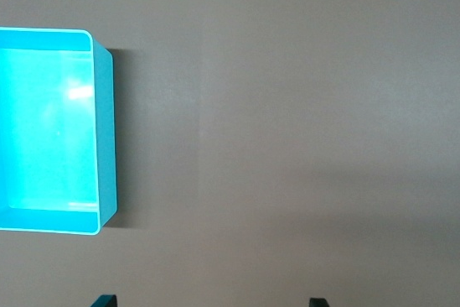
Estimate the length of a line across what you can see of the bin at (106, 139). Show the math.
Actual size ≈ 32.8 cm
Edge pixels: (40, 28), (40, 231)
Size in the image = 231 − 28 = 203 px
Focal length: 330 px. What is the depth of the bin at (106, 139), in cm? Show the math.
Depth = focal length × actual size / size in the image = 330 × 32.8 / 203 = 53.3 cm
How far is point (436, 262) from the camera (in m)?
0.64
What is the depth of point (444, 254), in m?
0.64
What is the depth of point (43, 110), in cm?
60.4
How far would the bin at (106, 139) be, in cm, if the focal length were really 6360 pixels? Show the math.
Depth = focal length × actual size / size in the image = 6360 × 32.8 / 203 = 1027.6 cm
